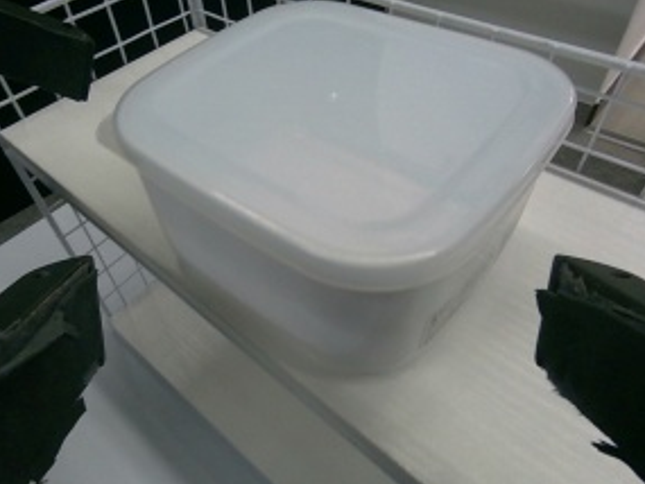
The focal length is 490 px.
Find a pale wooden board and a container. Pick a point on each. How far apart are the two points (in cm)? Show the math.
Pale wooden board: pixel (480, 419), depth ≈ 14.8 cm
Container: pixel (342, 148), depth ≈ 14.2 cm
Gap in the image plane ≈ 9.1 cm
Depth gap = 14.8 - 14.2 = 0.6 cm
Straight-line distance = √(gap in the image plane² + depth gap²) = √(9.1² + 0.6²) = 9.1 cm
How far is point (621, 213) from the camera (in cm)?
19.7
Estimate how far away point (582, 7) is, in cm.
140.8
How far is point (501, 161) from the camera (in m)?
0.134
